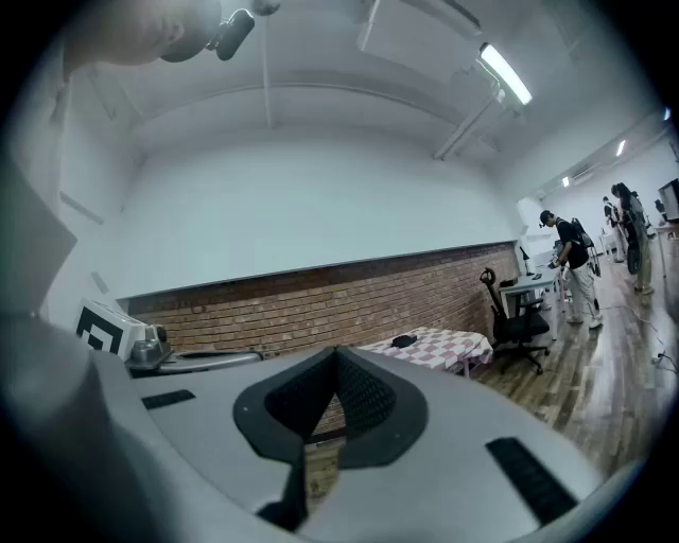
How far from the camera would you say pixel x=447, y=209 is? 1.58 metres.
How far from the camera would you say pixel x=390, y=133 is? 1.70 metres.
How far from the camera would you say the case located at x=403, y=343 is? 0.99 metres.
